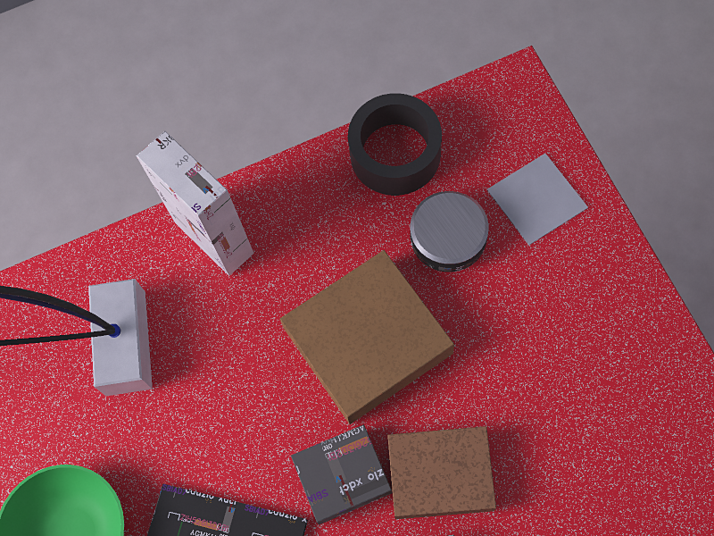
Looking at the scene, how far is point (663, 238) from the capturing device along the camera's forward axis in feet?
6.687

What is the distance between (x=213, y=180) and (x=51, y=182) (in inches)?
50.19

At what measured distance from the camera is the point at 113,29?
2270 mm

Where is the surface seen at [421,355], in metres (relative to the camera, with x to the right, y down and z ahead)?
(0.067, 0.091, 1.055)

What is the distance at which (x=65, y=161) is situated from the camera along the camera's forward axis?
2.166 meters

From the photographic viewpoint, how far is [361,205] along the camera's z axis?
1.158 meters

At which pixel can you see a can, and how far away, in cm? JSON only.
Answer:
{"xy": [449, 231], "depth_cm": 110.4}

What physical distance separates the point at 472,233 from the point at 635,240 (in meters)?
0.184

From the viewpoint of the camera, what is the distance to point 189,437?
107.9 cm

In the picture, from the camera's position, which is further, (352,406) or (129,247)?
(129,247)

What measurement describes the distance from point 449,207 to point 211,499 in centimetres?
39.8

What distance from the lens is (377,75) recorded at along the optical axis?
2.196 m

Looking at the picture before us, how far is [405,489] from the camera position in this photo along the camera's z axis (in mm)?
1020

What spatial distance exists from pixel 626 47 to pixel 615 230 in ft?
3.855

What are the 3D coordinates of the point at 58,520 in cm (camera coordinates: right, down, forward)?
(-30.7, 25.9, 105.3)

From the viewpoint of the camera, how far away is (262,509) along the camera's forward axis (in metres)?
1.039

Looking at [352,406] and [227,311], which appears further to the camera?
[227,311]

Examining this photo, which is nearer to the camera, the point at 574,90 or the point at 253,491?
the point at 253,491
